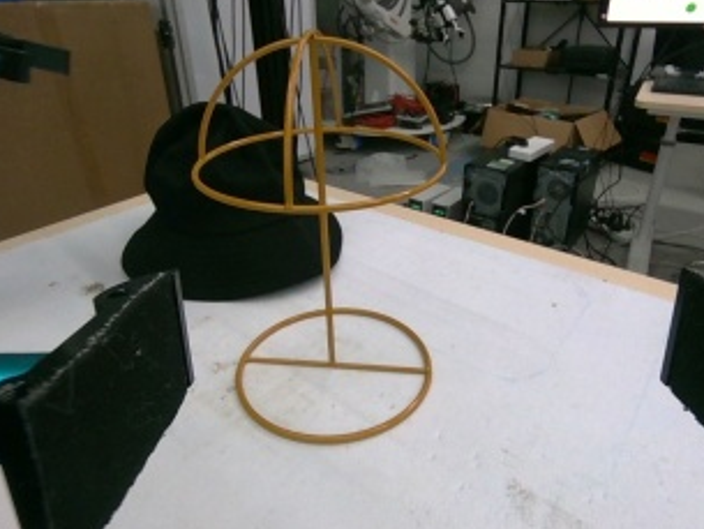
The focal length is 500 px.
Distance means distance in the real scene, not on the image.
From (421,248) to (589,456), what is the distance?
12.27 inches

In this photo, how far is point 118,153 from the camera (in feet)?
6.332

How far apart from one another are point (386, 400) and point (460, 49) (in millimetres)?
3386

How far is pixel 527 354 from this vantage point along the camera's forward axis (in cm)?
42.0

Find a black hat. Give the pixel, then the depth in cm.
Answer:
(218, 229), 51.3 cm

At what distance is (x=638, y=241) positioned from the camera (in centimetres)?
173.9

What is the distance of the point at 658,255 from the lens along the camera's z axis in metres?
1.800

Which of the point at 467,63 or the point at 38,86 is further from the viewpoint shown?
the point at 467,63

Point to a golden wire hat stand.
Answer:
(328, 276)

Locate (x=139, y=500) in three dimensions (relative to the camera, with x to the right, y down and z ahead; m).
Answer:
(-0.131, 0.146, 0.316)

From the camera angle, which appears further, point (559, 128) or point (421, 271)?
point (559, 128)

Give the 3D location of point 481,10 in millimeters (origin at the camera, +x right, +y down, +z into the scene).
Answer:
(826, -1620, 3143)

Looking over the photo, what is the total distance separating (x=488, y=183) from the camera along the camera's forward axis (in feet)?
5.610

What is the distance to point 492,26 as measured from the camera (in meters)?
3.141

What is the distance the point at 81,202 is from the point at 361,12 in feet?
5.869

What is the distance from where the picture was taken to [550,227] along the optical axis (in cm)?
181.8

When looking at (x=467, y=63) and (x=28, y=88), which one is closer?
(x=28, y=88)

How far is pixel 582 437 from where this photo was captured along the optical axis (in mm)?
341

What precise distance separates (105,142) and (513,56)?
93.35 inches
